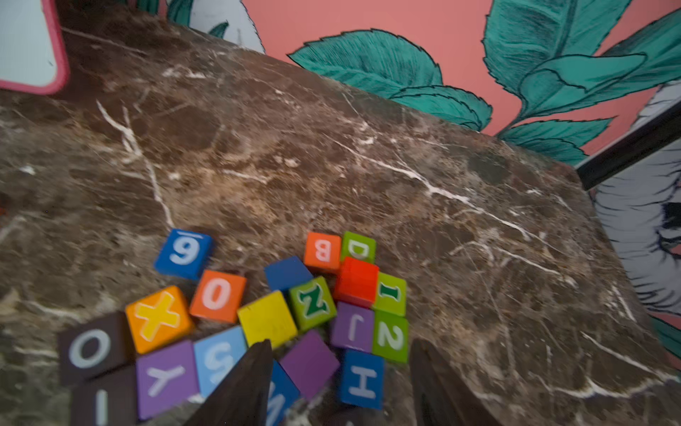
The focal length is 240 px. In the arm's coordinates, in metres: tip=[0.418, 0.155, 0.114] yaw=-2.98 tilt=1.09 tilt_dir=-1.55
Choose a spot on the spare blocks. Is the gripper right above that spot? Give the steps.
Spare blocks: at (220, 294)
Spot straight below the gripper: (307, 371)
Error right in the image ~ -0.066 m
Error up in the image ~ 0.041 m
Image right, in the arm's axes = (cos(yaw), sin(yaw)) = (cos(-2.98), sin(-2.98)) = (-0.987, -0.161)
Image up, in the arm's axes = (-sin(yaw), cos(yaw)) = (0.161, -0.987)
Move = error right * image right + error up * image up = -0.066 * (-0.987, -0.161) + 0.041 * (0.161, -0.987) = (0.072, -0.030) m
Target = tip + move = (0.418, 0.155) + (0.072, -0.030) = (0.490, 0.125) m
Distance to move = sqrt(0.072**2 + (-0.030)**2) = 0.078 m
Lined up (within 0.02 m)? 0.078 >= 0.02, so no
